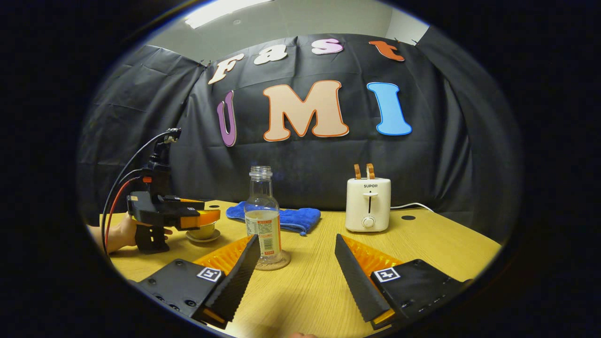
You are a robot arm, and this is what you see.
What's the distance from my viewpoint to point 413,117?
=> 19.8 inches
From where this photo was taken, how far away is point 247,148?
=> 29.0 inches
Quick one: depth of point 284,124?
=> 26.6 inches
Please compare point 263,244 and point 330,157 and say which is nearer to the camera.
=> point 263,244
